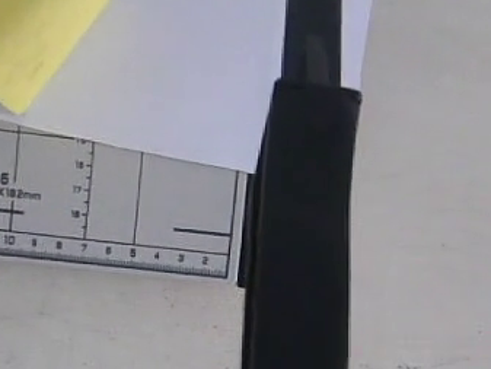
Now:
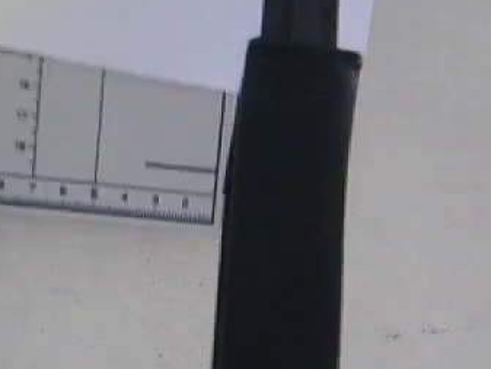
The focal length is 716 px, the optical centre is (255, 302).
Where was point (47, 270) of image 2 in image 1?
[90, 313]
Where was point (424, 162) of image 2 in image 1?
[404, 226]
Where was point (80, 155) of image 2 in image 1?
[122, 221]
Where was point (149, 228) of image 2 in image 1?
[175, 279]
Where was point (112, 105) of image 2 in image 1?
[149, 182]
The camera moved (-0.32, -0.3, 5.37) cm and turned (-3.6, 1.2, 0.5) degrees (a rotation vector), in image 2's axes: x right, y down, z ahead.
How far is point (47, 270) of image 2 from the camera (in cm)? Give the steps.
In image 1: (90, 313)
Lens distortion: small
With the camera's turn undone = (90, 313) rotated by (3.6, -1.2, -0.5) degrees = (74, 269)
Disparity in x = 74 - 47 = 27 px
Pixels from centre = 74 - 255 = -181 px
Depth = (focal length × move right - pixels from centre × move ahead) / disparity = (716 × (-0.32) - (-181) × 5.37) / 27 = (-229.12 - (-971.97)) / 27 = 742.85 / 27 = 27.5 cm
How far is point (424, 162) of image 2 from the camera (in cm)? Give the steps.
In image 1: (404, 226)
Lens distortion: small
With the camera's turn undone = (404, 226) rotated by (3.6, -1.2, -0.5) degrees = (389, 179)
Disparity in x = 389 - 424 = -35 px
Pixels from centre = 389 - 255 = 134 px
Depth = (focal length × move right - pixels from centre × move ahead) / disparity = (716 × (-0.32) - 134 × 5.37) / (-35) = (-229.12 - 719.58) / (-35) = -948.7 / (-35) = 27.1 cm
